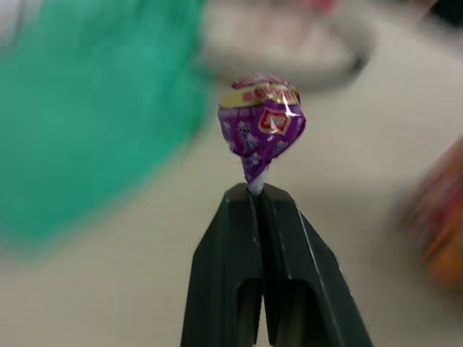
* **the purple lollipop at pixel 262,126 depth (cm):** 8.4
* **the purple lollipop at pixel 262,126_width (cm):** 2.9
